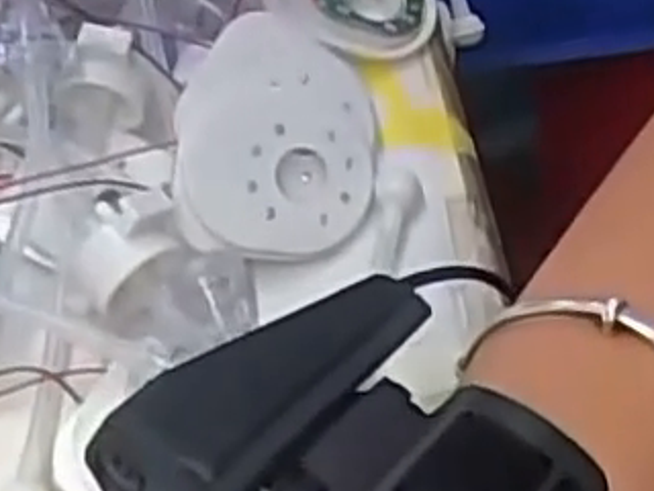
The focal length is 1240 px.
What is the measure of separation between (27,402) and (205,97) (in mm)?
94

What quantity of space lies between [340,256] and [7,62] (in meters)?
0.106

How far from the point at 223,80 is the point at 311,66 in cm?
3.0

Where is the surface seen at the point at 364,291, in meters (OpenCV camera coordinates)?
(0.008, 0.009, 0.262)

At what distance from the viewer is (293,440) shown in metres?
0.228

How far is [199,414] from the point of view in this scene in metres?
0.227

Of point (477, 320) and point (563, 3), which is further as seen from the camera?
point (563, 3)

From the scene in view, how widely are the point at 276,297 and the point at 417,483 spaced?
0.150 meters

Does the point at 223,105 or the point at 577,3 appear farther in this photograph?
the point at 577,3

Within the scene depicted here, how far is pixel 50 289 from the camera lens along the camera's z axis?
1.206 feet

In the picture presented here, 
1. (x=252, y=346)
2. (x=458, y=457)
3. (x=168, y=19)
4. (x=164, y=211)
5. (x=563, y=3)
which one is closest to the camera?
(x=458, y=457)

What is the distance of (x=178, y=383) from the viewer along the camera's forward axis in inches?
9.22

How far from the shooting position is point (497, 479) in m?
0.211

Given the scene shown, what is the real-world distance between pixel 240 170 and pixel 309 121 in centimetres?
2.5

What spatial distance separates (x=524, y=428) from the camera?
218 mm

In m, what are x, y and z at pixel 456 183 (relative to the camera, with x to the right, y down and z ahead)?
(0.039, -0.019, 0.370)

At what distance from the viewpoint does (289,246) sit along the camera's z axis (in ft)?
1.156

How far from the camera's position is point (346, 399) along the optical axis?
0.237m

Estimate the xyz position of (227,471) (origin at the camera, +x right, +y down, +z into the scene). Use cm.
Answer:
(-1.7, 3.9, 22.1)

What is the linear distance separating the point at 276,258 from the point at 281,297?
1.2 centimetres

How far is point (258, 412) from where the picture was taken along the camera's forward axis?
0.757 feet

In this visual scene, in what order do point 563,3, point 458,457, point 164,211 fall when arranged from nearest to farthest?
1. point 458,457
2. point 164,211
3. point 563,3
